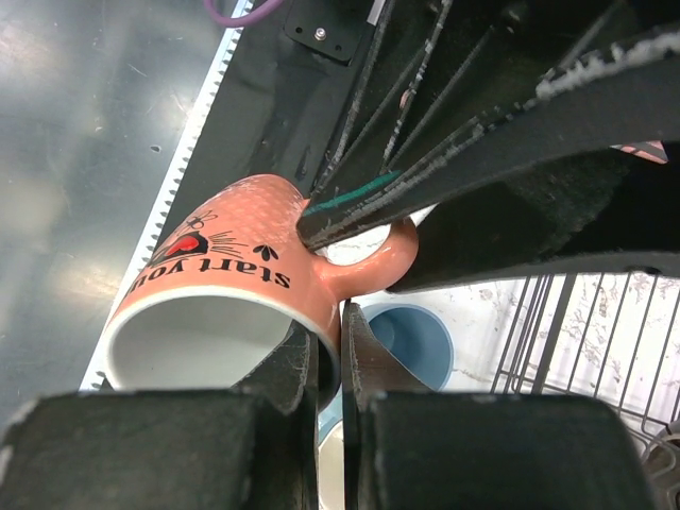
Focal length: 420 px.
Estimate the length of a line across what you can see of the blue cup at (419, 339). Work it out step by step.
Real size ≈ 7.1 cm
Opposite edges: (383, 303), (451, 371)
Apparent size = √((451 − 383)² + (371 − 303)²) = 96 px
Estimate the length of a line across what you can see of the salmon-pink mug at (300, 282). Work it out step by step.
Real size ≈ 7.2 cm
Opposite edges: (134, 282), (394, 282)
Apparent size = 394 − 134 = 260 px
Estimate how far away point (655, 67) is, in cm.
5.2
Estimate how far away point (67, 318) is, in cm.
36.3
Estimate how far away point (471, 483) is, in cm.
3.0
